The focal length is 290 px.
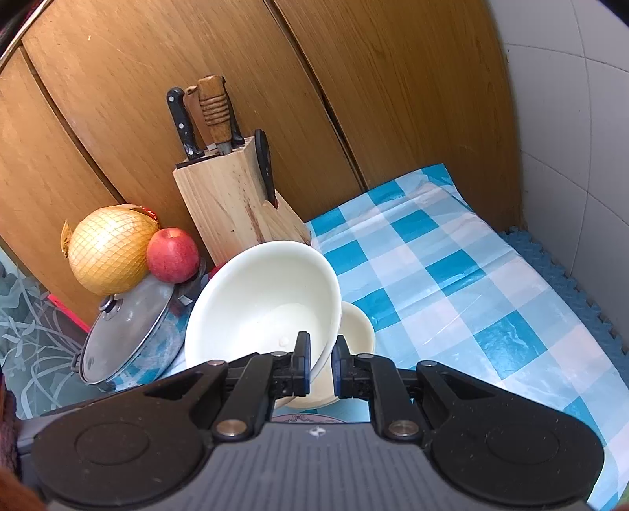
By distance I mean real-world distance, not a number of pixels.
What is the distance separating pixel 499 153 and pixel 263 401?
632mm

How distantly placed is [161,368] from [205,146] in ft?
1.093

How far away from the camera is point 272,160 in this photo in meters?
0.440

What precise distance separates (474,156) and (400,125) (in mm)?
178

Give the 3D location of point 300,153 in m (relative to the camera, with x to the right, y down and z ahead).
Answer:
(-0.025, -0.191, 0.443)

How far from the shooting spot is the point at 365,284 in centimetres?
35.8

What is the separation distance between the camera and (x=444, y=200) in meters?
0.405

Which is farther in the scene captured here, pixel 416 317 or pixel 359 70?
pixel 359 70

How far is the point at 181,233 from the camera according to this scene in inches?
15.41

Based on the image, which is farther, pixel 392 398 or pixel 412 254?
pixel 412 254

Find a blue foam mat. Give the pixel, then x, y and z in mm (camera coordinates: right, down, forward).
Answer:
(550, 267), at (541, -13, 519)

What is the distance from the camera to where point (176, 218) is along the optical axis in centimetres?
46.2

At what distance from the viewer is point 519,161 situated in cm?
50.1

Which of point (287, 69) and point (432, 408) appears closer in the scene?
point (432, 408)

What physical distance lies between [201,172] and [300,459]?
0.374m

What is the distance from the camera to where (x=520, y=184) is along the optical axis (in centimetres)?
53.9

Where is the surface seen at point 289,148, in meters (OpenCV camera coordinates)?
(-0.044, -0.197, 0.434)

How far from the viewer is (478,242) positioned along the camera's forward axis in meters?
0.322

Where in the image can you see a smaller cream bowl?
[358,326]
